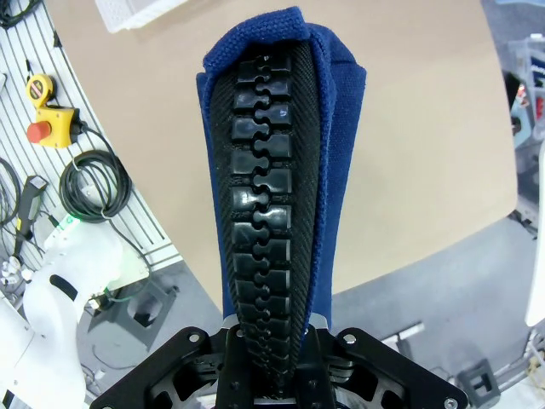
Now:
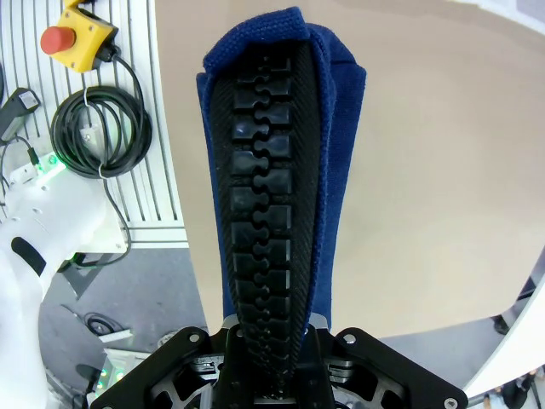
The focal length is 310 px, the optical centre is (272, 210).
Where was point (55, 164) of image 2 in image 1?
[72, 222]
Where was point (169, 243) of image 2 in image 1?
[179, 256]
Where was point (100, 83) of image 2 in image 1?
[82, 151]
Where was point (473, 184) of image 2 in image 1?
[376, 96]
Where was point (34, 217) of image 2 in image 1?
[64, 260]
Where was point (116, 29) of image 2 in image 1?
[77, 109]
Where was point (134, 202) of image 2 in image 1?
[141, 231]
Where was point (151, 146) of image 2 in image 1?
[131, 181]
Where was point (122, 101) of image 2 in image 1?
[101, 158]
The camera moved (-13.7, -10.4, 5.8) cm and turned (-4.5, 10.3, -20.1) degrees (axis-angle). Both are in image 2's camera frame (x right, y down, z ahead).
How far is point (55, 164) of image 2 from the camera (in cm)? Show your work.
Match in image 1: (72, 222)
Lens distortion: too large to triangulate
Depth by eye ≈ 41.0 cm
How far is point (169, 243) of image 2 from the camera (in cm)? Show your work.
Match in image 1: (179, 256)
Lens distortion: small
Without the rotation = (179, 256) rotated by (4.5, -10.3, 20.1) degrees = (109, 187)
Parallax in x = 109 - 169 = -60 px
Pixels from centre = 109 - 272 = -163 px
Depth = (focal length · move right - pixels from centre · move ahead) / parallax = (310 · (-13.7) - (-163) · 5.8) / (-60) = (-4247 - (-945.4)) / (-60) = -3301.6 / (-60) = 55.0 cm
